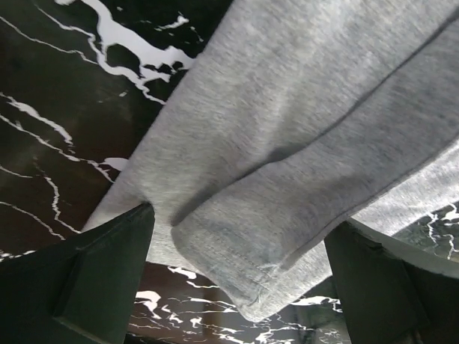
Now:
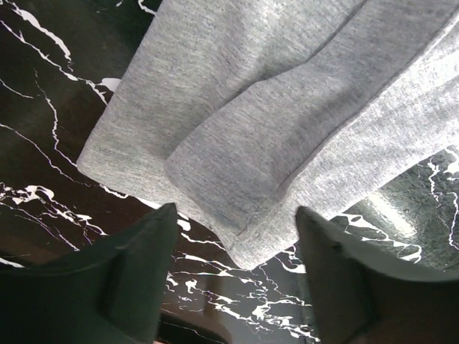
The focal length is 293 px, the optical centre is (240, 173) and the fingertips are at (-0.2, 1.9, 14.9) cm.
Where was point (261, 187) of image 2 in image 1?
[271, 256]
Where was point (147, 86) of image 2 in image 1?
[155, 172]
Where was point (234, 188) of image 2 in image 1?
[244, 261]
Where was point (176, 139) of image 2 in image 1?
[183, 209]
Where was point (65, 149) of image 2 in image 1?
[67, 219]
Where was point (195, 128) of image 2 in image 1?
[203, 201]
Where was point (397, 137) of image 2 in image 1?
[401, 200]
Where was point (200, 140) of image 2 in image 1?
[209, 214]
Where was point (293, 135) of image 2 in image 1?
[303, 210]
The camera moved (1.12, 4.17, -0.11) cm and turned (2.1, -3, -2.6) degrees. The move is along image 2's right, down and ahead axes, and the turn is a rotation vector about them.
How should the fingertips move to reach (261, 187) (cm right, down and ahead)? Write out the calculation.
Same point in image 1: (271, 256)
Lens distortion: small
Corrected for the turn = (271, 256) rotated by (-2.1, 3, 2.6) degrees = (283, 270)
Shift in y = 270 - 187 = 83 px
Pixels from centre = 270 - 173 = 97 px
Depth = (focal length * move down - pixels from centre * move ahead) / shift = (293 * 4.17 - 97 * (-0.11)) / 83 = (1221.81 - (-10.67)) / 83 = 1232.48 / 83 = 14.8 cm
Right of the camera = (x - centre x) * depth / focal length = (261 - 240) * 14.8 / 293 = 1.1 cm
Down from the camera = (y - centre y) * depth / focal length = (187 - 173) * 14.8 / 293 = 0.7 cm
Offset = (right, down, depth) - fingertips = (1.1, 0.7, 14.8) - (-0.2, 1.9, 14.9) = (1.3, -1.2, -0.1) cm
Between the fingers? maybe
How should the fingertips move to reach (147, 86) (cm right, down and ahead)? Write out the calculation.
Same point in image 1: (155, 172)
Lens distortion: small
Corrected for the turn = (155, 172) rotated by (-2.1, 3, 2.6) degrees = (171, 179)
Shift in y = 179 - 86 = 93 px
Pixels from centre = 179 - 173 = 6 px
Depth = (focal length * move down - pixels from centre * move ahead) / shift = (293 * 4.17 - 6 * (-0.11)) / 93 = (1221.81 - (-0.66)) / 93 = 1222.47 / 93 = 13.1 cm
Right of the camera = (x - centre x) * depth / focal length = (147 - 240) * 13.1 / 293 = -4.2 cm
Down from the camera = (y - centre y) * depth / focal length = (86 - 173) * 13.1 / 293 = -3.9 cm
Offset = (right, down, depth) - fingertips = (-4.2, -3.9, 13.1) - (-0.2, 1.9, 14.9) = (-4.0, -5.8, -1.8) cm
Between the fingers? no
